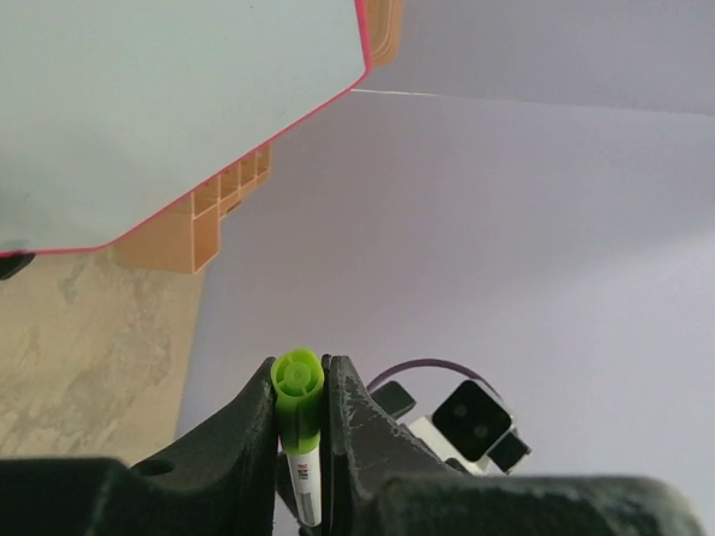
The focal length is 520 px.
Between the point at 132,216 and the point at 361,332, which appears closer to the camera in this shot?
the point at 132,216

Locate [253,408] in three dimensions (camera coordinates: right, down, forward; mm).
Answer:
(-21, 28, 100)

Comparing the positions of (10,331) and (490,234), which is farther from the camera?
(490,234)

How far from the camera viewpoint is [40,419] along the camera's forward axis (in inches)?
17.70

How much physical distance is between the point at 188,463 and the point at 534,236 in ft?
2.89

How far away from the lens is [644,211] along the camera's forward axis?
0.89 m

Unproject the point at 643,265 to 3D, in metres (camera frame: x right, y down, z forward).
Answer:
(0.473, -0.004, 0.866)

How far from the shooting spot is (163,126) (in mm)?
313

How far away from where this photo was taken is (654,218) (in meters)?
0.89

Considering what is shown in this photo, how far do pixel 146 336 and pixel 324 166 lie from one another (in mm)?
450

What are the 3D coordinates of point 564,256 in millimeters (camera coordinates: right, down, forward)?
(346, -20, 876)

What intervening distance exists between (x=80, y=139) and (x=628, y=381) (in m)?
0.83

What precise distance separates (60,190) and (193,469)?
0.30 metres

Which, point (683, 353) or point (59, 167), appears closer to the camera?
point (59, 167)

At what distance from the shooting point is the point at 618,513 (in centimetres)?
3.3

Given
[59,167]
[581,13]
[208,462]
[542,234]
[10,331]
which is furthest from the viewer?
[542,234]

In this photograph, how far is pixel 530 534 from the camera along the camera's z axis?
3.2 cm

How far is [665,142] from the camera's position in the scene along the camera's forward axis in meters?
0.92

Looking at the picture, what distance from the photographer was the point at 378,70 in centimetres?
89.9

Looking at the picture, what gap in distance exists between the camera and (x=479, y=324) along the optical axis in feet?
2.80

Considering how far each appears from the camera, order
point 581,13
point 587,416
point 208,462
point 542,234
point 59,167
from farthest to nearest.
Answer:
point 542,234 > point 587,416 > point 581,13 > point 59,167 > point 208,462

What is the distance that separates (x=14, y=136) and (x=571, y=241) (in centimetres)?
83.4

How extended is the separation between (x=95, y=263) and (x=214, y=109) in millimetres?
270
